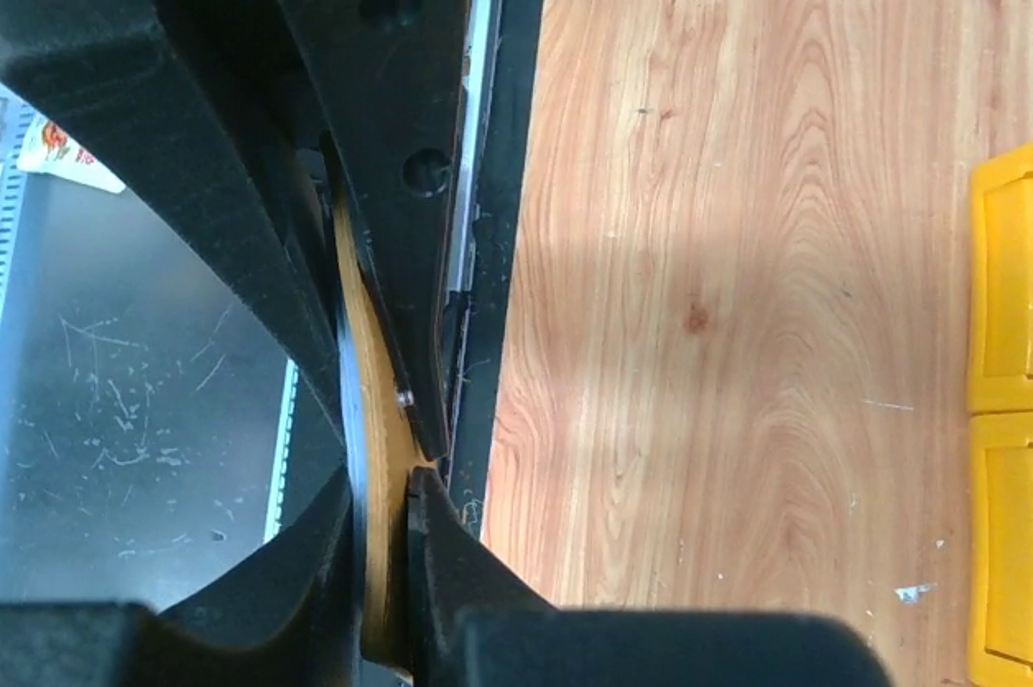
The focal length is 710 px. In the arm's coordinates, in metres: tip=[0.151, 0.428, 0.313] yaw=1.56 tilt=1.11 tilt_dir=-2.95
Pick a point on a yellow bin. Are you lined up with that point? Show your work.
Yellow bin: at (1032, 188)
Spot straight below the gripper: (598, 519)
Gap right in the image ≈ 0.206 m
Gap up in the image ≈ 0.143 m
Image right, in the arm's axes = (cos(yaw), sin(yaw)) = (cos(1.56), sin(1.56)) = (0.011, 1.000)
Image up, in the arm's axes = (-sin(yaw), cos(yaw)) = (-1.000, 0.011)
Move = gap right × image right + gap up × image up = 0.206 × (0.011, 1.000) + 0.143 × (-1.000, 0.011) = (-0.141, 0.208) m
Goal = tip + move = (0.151, 0.428) + (-0.141, 0.208) = (0.010, 0.636) m
Length of the move = √((-0.141)² + 0.208²) = 0.251 m
Lined up (within 0.02 m)? 0.251 ≥ 0.02, so no
